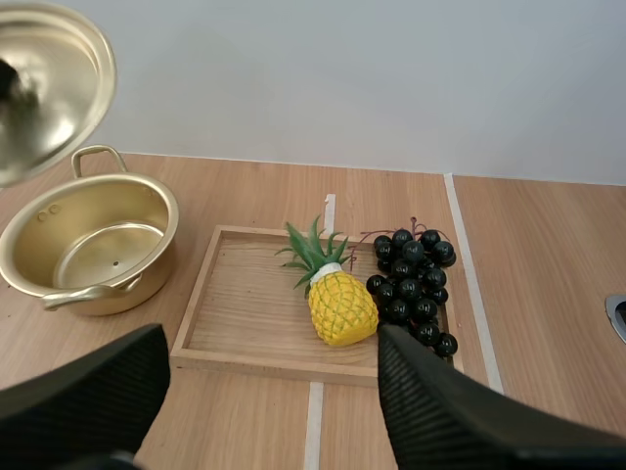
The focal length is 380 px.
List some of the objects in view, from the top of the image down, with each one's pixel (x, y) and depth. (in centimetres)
1. gold metal pot: [103, 245], 43.8 cm
2. black grape bunch: [411, 292], 34.5 cm
3. yellow toy pineapple: [343, 312], 32.3 cm
4. wooden tray: [245, 313], 38.3 cm

